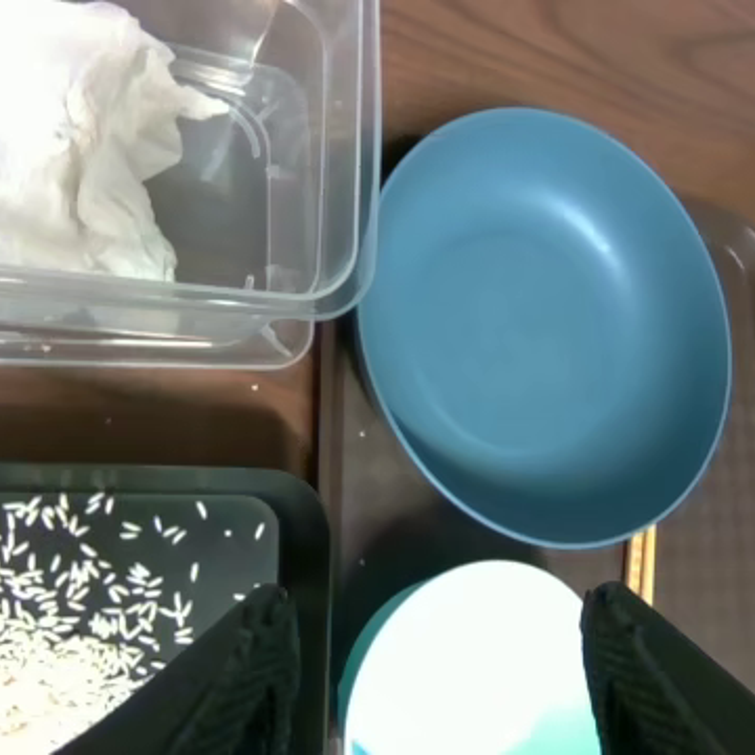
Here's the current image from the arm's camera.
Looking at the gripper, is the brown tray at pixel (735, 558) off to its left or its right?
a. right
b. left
a

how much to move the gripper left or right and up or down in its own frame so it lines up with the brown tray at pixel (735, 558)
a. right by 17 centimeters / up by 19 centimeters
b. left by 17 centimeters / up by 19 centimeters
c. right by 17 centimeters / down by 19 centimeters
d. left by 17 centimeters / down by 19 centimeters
c

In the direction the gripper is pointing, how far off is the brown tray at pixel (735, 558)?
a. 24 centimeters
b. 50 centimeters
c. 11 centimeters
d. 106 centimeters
a

